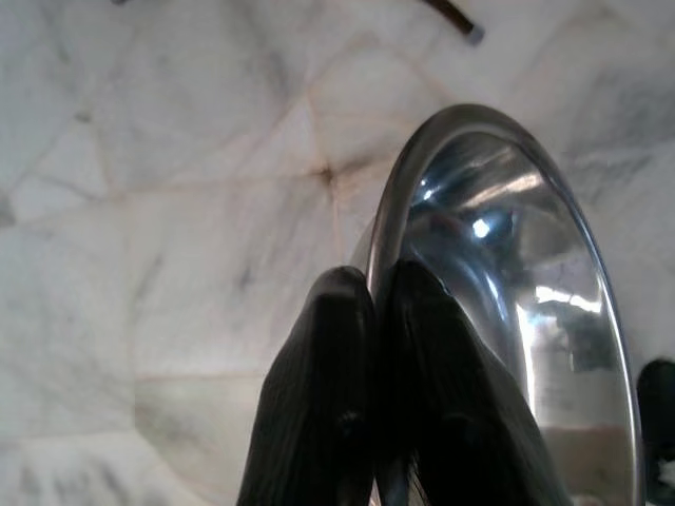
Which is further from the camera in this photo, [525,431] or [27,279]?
[27,279]

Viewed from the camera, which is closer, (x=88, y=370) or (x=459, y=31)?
(x=459, y=31)

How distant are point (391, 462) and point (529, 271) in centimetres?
15.3

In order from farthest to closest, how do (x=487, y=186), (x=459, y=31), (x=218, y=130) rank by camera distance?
(x=218, y=130) > (x=459, y=31) > (x=487, y=186)

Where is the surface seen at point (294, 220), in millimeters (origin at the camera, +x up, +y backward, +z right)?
(59, -724, -80)

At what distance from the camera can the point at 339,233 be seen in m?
0.706

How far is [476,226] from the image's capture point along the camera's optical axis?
0.185 metres

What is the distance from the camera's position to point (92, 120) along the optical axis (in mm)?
826

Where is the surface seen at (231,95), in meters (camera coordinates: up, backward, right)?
(0.299, -0.792, -0.206)

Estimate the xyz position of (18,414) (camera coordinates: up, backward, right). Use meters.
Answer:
(-0.304, -0.818, -0.622)

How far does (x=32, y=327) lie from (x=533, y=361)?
3.053 feet

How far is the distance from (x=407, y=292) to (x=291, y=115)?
2.381 feet

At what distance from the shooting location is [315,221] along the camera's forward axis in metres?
0.715

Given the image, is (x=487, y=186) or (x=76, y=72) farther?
(x=76, y=72)

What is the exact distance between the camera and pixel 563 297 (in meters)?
0.202

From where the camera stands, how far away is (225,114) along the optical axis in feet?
2.588

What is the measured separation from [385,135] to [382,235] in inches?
25.47

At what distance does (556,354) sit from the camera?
0.204 m

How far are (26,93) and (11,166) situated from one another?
0.148m

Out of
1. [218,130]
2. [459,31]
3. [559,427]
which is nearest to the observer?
[559,427]

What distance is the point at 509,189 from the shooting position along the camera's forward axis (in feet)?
0.590

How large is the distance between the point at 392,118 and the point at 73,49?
0.655 meters

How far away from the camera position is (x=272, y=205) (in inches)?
28.97
